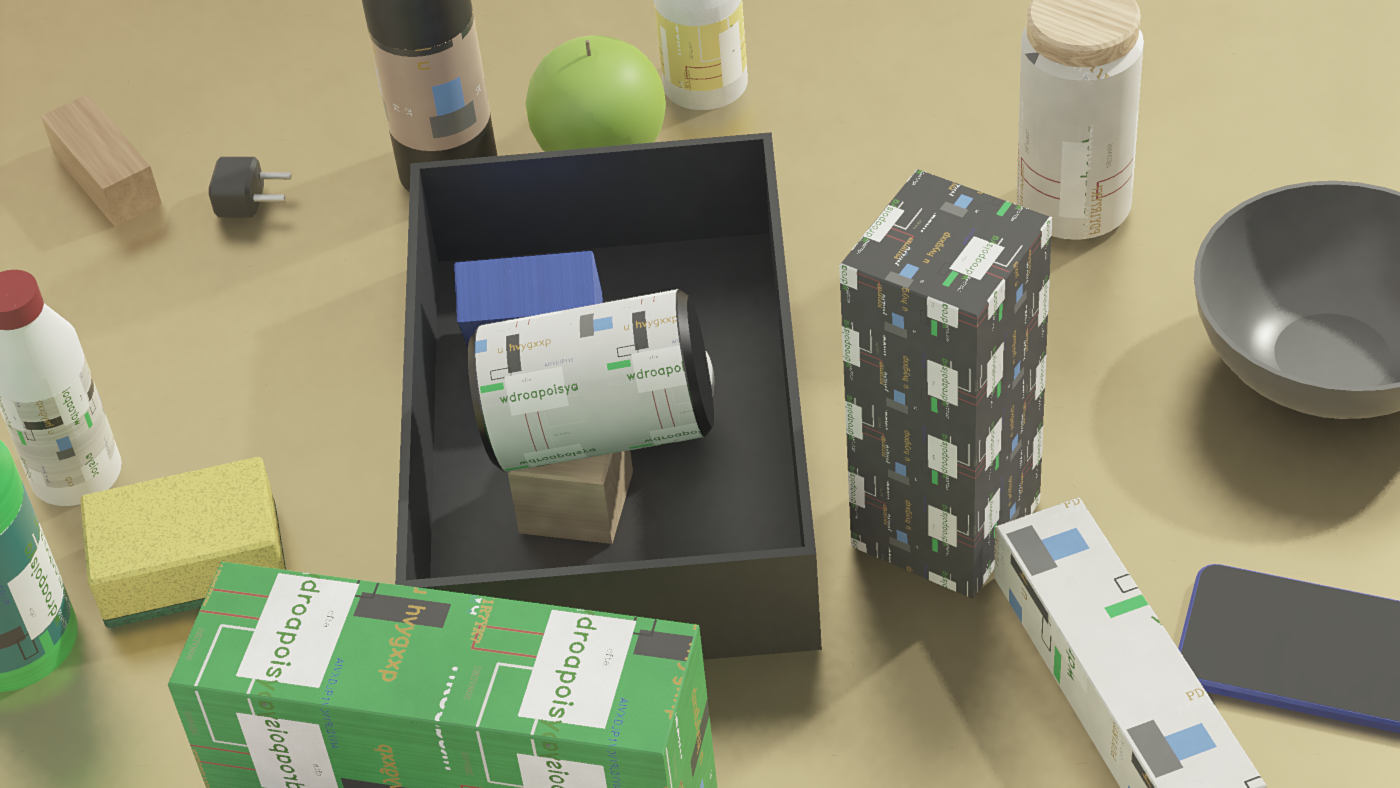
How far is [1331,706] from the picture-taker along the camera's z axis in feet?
3.989

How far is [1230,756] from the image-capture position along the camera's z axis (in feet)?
3.811

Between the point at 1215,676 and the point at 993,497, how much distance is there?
13.6 cm

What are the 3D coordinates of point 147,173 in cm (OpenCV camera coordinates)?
(-32.3, -12.9, 150.5)

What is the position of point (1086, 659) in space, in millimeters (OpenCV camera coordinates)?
(181, 124, 1203)

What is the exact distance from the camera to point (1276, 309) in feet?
4.577

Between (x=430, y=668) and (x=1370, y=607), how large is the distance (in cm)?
47.4

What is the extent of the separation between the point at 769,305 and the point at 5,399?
0.413m

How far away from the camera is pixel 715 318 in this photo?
1.424 m

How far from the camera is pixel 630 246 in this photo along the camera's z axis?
1.468 metres

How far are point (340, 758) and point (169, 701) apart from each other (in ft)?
0.699

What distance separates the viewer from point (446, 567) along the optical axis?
51.87 inches

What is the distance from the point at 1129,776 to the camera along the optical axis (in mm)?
1184

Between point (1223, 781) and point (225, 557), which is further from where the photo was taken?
point (225, 557)

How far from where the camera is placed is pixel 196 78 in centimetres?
160.1

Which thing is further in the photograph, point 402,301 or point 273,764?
point 402,301

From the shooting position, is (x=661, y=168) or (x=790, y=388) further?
(x=661, y=168)
